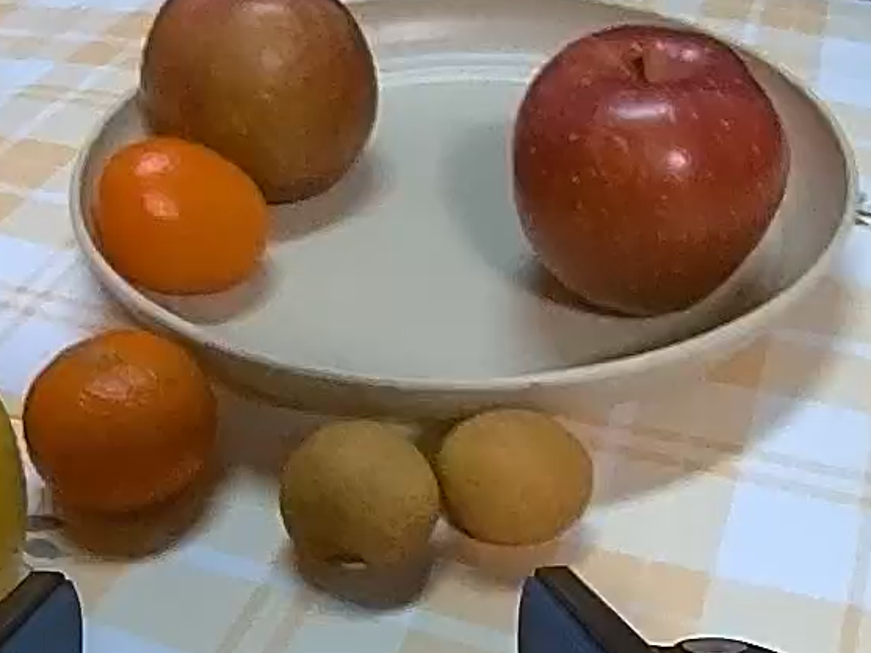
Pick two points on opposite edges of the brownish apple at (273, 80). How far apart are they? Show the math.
True size: about 6.4 cm
Endpoints: (159, 11), (368, 137)
Size in the image = sqrt((368 - 159)^2 + (137 - 11)^2) = 244 px
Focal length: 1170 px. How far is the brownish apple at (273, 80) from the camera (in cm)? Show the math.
Depth = focal length * true size / size in the image = 1170 * 6.4 / 244 = 30.7 cm
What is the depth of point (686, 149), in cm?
22.2
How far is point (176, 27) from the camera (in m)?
0.295
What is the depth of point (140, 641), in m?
0.208
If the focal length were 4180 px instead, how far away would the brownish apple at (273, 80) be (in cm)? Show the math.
Depth = focal length * true size / size in the image = 4180 * 6.4 / 244 = 109.6 cm
